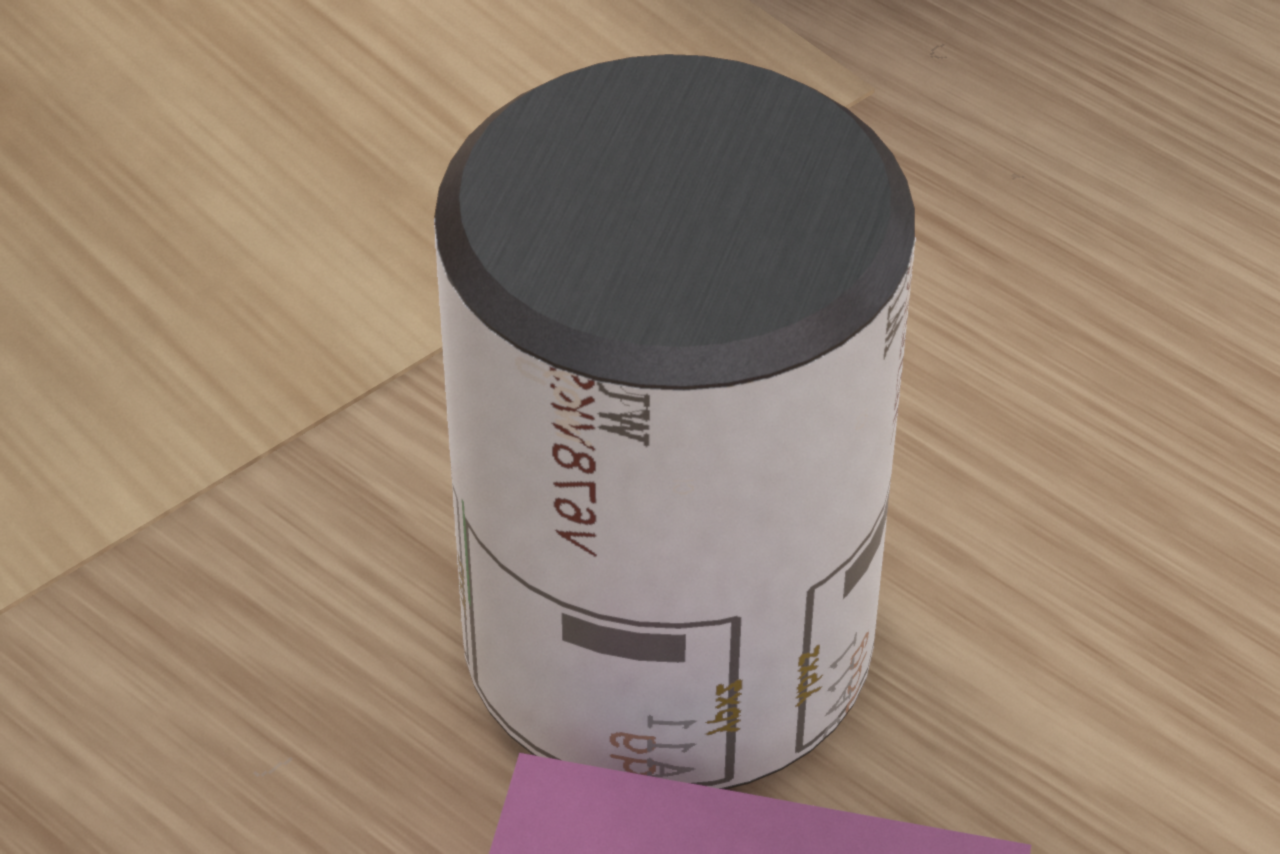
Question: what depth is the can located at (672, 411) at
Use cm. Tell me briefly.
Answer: Maybe 40.9 cm.

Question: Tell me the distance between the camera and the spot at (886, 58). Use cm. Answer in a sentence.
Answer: The camera is 62.0 cm from the spot at (886, 58).

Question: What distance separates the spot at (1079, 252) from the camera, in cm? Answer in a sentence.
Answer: The spot at (1079, 252) sits about 57.8 cm away.

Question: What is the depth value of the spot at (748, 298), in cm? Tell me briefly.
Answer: 41.2 cm or so.

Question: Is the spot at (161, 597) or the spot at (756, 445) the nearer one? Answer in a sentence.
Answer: Pretty sure it's the spot at (756, 445).

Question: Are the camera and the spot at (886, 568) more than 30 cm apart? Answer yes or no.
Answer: Yes

